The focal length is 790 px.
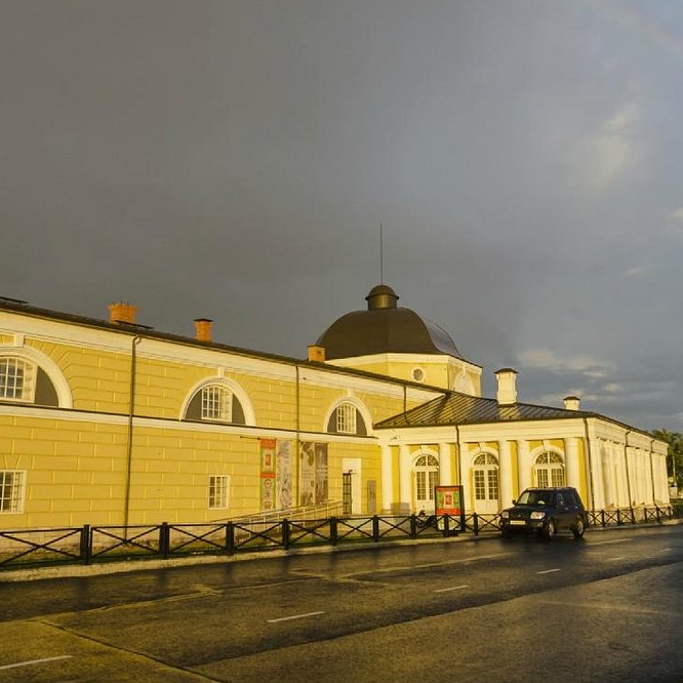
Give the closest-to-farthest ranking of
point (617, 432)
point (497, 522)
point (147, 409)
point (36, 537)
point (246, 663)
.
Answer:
point (246, 663), point (36, 537), point (147, 409), point (497, 522), point (617, 432)

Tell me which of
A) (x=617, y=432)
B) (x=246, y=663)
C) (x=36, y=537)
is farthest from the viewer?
(x=617, y=432)

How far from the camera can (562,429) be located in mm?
44584

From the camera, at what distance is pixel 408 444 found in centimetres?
4742

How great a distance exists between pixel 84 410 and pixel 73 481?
259 centimetres

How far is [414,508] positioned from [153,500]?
785 inches

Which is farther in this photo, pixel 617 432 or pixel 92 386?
pixel 617 432

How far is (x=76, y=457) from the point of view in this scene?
29.7 metres

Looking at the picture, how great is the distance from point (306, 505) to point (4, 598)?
24832 mm

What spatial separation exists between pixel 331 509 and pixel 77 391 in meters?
17.1

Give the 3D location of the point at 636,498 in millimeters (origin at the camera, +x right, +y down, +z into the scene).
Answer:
(22068, 11802, 58884)

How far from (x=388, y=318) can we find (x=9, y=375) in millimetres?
34697

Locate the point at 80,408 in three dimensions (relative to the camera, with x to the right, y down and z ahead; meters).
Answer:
(-9.68, 2.50, 30.05)

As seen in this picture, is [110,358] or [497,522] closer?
[110,358]

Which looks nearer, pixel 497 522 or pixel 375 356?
pixel 497 522

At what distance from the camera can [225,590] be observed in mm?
17057

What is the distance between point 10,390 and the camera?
1111 inches

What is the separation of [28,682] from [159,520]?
79.2ft

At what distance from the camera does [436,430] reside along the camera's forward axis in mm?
46769

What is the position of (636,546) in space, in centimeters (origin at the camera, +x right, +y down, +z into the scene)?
(1094, 760, 2928)

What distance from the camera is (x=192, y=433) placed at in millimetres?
34460

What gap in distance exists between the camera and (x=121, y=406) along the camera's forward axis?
31553 mm

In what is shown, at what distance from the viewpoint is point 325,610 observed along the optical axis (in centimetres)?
1392
